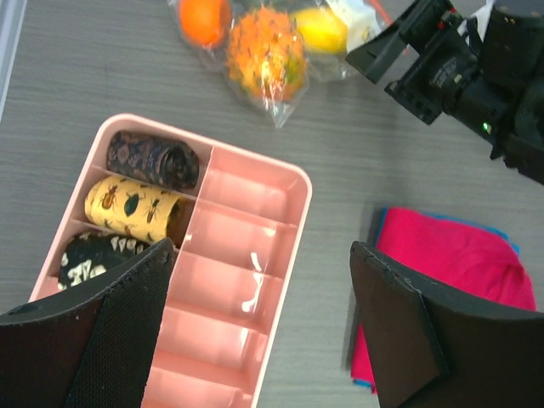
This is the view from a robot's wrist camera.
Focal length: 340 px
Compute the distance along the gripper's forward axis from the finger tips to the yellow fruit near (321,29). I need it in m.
0.360 m
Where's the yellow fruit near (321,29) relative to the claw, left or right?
right
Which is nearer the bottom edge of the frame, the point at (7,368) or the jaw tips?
the point at (7,368)
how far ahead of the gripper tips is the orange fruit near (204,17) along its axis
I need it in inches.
13.9 in
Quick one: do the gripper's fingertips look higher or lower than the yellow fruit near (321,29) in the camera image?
lower
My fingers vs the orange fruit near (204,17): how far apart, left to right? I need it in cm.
left: 7.7 cm
